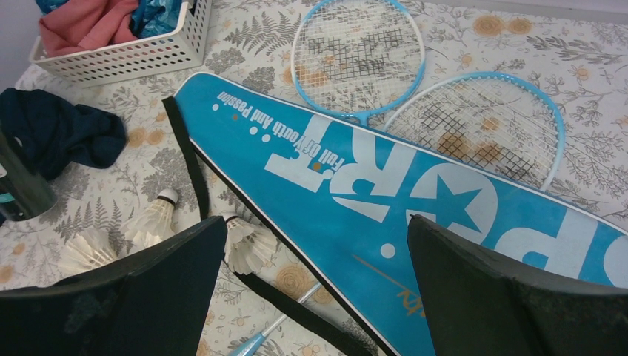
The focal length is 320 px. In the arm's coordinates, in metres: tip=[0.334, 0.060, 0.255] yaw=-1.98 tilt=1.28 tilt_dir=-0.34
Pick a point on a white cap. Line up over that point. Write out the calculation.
White cap: pixel (169, 193)
Spot straight below the gripper: (361, 273)
Error right in the picture: about -0.266 m
Error up in the picture: about 0.119 m
Picture right, in the arm's axes = (cos(yaw), sin(yaw)) = (cos(-1.98), sin(-1.98)) = (-0.398, -0.917)
Picture up, in the arm's axes = (-sin(yaw), cos(yaw)) = (0.917, -0.398)
Move = error right * picture right + error up * picture up = -0.266 * (-0.398, -0.917) + 0.119 * (0.917, -0.398) = (0.215, 0.197) m
Goal = tip + move = (0.334, 0.060) + (0.215, 0.197) = (0.549, 0.257) m
Length of the move = sqrt(0.215^2 + 0.197^2) = 0.292 m
Lined up already (within 0.02 m)? 0.292 >= 0.02, so no
